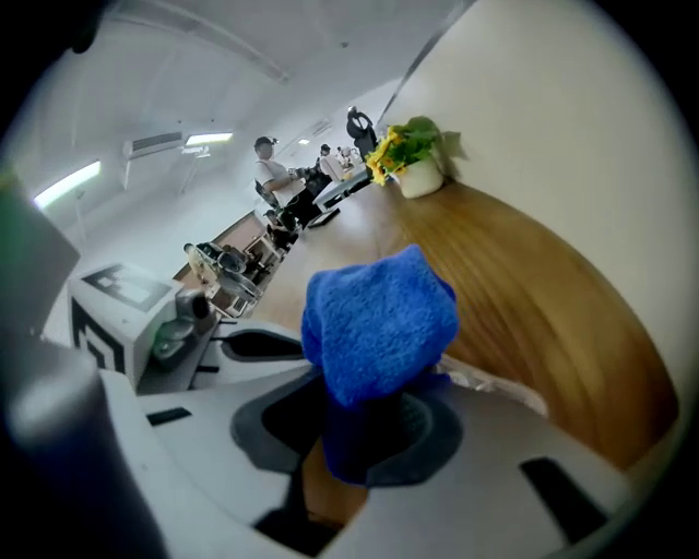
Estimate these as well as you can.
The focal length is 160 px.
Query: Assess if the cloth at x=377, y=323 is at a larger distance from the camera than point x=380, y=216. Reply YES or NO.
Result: NO
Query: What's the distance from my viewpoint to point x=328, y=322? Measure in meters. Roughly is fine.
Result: 0.09m
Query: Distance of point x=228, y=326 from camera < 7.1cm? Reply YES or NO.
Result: NO
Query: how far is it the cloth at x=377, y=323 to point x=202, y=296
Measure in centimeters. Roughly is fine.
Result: 14cm
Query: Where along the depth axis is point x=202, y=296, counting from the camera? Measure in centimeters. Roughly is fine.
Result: 11cm
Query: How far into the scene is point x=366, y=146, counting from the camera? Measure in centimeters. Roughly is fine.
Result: 87cm
